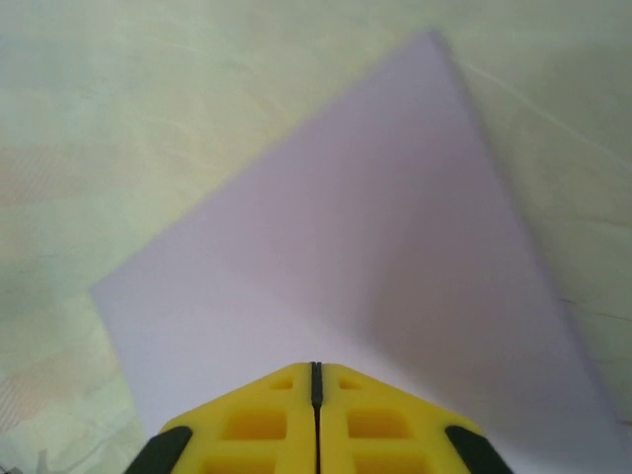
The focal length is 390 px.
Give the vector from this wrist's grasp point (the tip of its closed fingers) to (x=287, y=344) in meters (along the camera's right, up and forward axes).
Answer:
(-0.009, 0.001, 0.033)

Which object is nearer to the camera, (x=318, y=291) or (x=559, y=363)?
(x=559, y=363)

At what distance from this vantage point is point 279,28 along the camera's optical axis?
0.10 meters

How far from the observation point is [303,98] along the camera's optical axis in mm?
99

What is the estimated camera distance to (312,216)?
10.7cm

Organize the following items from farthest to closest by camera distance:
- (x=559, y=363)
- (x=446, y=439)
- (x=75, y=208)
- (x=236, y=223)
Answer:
(x=75, y=208), (x=236, y=223), (x=559, y=363), (x=446, y=439)

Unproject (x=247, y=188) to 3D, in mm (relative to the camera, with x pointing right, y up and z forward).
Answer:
(-19, 15, 118)

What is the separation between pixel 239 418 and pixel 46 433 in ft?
1.09

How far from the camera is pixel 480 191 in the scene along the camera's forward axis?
0.267 feet

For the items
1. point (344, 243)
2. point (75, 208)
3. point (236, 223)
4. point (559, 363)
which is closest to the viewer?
point (559, 363)

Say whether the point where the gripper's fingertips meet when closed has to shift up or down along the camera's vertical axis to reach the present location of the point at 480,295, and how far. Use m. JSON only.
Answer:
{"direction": "up", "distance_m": 0.022}

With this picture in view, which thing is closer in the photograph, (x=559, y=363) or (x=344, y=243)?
(x=559, y=363)

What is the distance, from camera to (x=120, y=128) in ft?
0.48

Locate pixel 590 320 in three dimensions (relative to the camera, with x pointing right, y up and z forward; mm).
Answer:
(55, -16, 76)

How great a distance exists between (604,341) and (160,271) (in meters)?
0.14

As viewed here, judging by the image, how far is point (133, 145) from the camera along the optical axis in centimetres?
14.5

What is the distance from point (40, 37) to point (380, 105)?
158mm

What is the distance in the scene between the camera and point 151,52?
12.6cm

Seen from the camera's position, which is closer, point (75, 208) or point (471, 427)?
point (471, 427)

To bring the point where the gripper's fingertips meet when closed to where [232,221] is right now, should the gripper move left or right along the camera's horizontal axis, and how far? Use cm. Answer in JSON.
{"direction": "left", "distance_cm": 2.7}

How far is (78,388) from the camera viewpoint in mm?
243

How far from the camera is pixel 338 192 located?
10.1cm

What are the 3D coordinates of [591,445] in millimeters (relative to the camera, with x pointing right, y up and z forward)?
(60, -44, 82)

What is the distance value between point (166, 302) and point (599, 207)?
0.484 ft

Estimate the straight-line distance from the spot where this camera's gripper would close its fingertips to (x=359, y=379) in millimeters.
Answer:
17

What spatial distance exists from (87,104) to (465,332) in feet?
0.53

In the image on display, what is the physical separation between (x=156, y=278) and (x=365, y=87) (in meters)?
0.12
